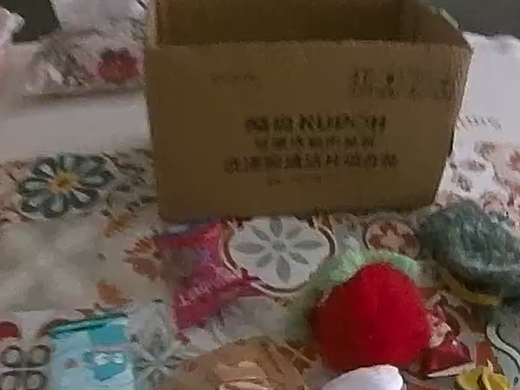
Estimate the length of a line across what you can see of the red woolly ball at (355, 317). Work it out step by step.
Real size: about 7.3 cm
Edge pixels: (310, 322), (425, 311)
Size in the image = sqrt((425 - 310)^2 + (322 - 311)^2) = 116 px
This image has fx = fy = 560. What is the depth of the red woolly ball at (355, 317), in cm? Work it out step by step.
Distance from the camera = focal length * real size / size in the image = 560 * 7.3 / 116 = 35.2 cm
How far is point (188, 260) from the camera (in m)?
0.39
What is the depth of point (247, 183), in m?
0.43
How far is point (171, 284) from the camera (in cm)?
39.4
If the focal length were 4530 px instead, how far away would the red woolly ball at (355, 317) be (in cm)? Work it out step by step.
Distance from the camera = focal length * real size / size in the image = 4530 * 7.3 / 116 = 285.1 cm
